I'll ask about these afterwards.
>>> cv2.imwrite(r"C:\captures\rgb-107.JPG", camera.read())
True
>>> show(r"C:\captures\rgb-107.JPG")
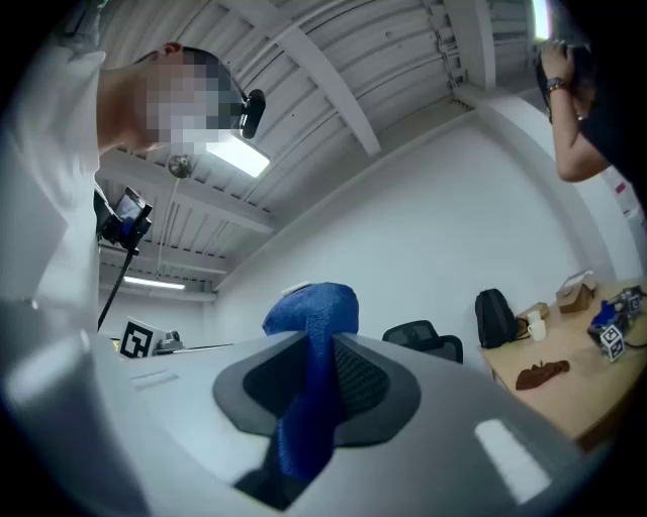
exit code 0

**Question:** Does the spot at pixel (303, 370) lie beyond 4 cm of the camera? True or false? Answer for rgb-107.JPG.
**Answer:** True.

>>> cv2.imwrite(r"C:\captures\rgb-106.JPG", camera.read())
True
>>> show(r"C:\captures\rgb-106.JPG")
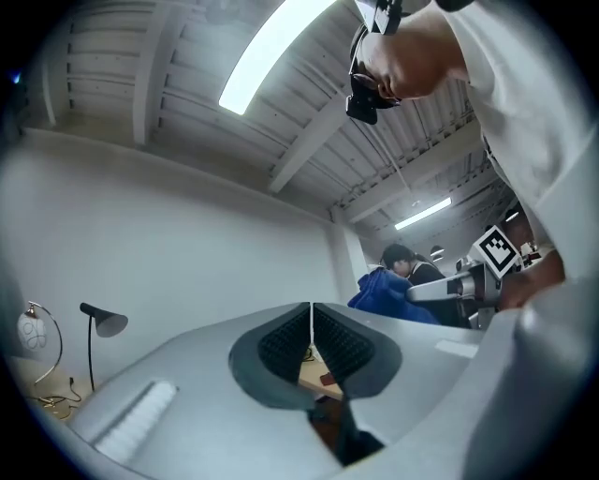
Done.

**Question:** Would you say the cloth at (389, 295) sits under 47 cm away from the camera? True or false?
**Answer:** True.

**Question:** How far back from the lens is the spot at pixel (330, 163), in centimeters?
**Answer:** 229.2

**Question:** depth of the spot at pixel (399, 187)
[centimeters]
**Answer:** 227.4

